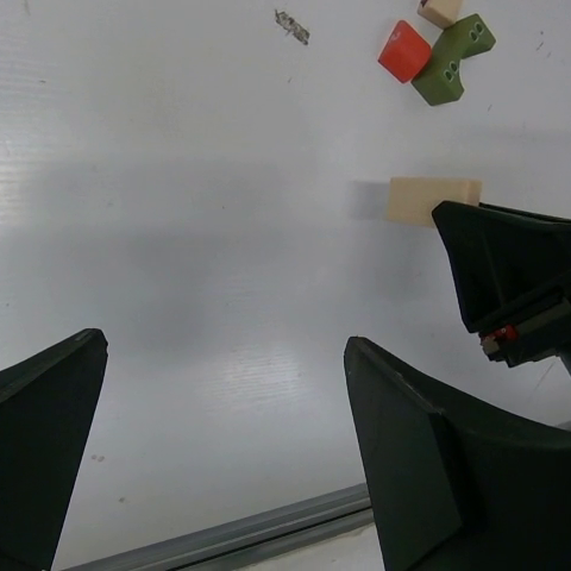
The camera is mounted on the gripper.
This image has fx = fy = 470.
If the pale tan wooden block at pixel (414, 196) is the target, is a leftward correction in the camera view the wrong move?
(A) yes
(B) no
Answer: A
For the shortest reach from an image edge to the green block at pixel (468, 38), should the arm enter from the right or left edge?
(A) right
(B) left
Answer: A
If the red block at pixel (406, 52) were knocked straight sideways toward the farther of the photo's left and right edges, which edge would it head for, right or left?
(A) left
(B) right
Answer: A
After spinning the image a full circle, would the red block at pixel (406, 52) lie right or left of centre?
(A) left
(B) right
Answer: B
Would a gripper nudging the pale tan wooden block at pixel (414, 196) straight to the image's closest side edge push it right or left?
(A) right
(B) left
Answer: A
